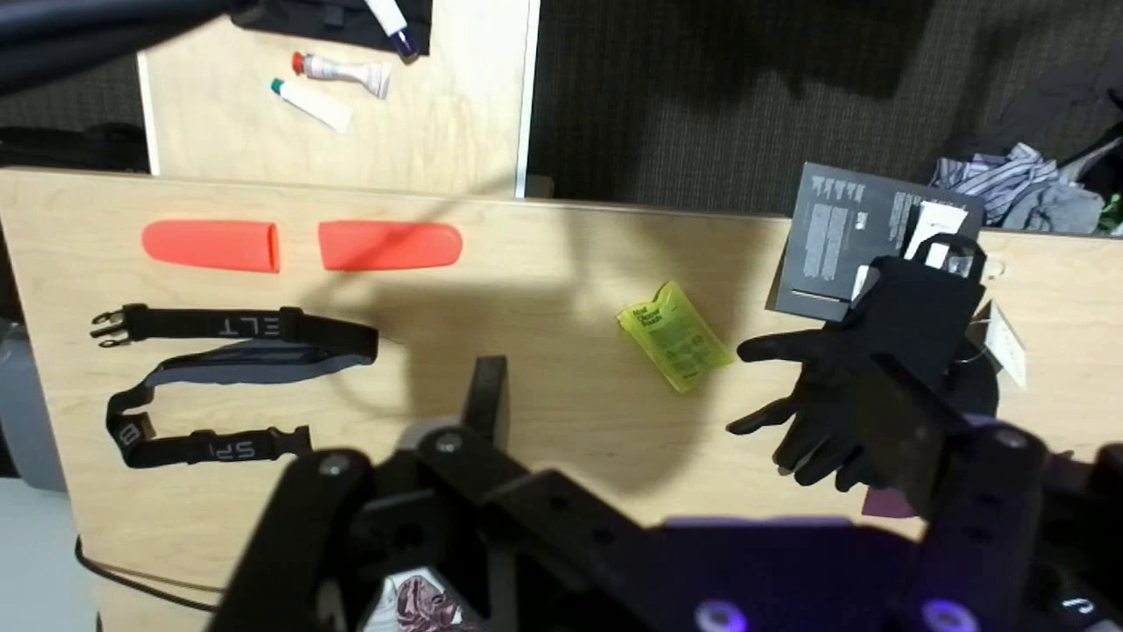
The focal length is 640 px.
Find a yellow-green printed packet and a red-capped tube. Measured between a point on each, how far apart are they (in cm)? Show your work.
Yellow-green printed packet: at (676, 339), depth ≈ 56.3 cm
Red-capped tube: at (345, 73), depth ≈ 55.8 cm
Gap across the image ≈ 36.9 cm
Depth gap = 56.3 - 55.8 = 0.5 cm
Total distance = √(gap across the image² + depth gap²) = √(36.9² + 0.5²) = 36.9 cm
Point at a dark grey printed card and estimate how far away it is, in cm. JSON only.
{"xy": [830, 238], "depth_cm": 53.9}
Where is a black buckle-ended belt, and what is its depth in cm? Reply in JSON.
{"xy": [255, 362], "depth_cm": 56.3}
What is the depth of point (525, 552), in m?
0.089
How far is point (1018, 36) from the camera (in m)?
1.212
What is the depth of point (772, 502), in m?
0.649
